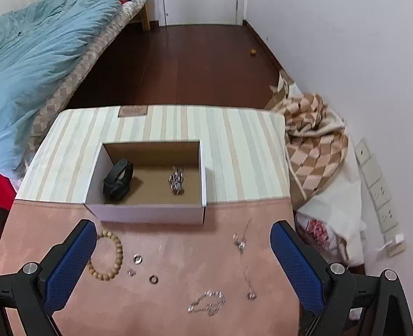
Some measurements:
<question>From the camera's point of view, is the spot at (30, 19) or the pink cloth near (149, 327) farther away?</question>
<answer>the spot at (30, 19)</answer>
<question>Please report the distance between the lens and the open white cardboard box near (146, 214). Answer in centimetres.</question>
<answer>31.0 centimetres</answer>
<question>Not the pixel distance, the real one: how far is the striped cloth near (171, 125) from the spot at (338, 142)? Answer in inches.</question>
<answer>24.0 inches</answer>
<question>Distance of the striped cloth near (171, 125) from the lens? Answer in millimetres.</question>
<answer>475 millimetres</answer>
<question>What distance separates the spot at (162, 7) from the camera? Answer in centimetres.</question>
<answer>184.2 centimetres</answer>
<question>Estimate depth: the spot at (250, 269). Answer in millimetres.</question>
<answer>308 millimetres</answer>
